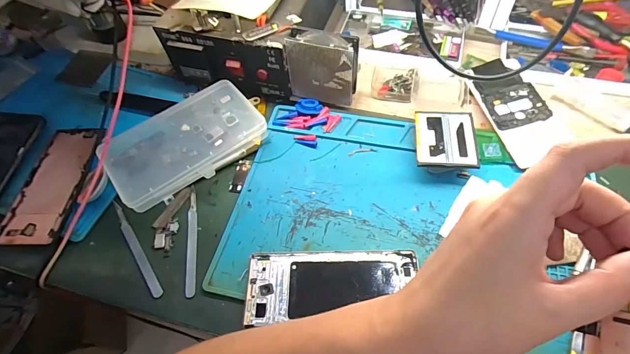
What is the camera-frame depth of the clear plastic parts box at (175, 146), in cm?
39.9
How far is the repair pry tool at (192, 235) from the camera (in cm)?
35.7
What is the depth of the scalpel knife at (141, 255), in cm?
35.7
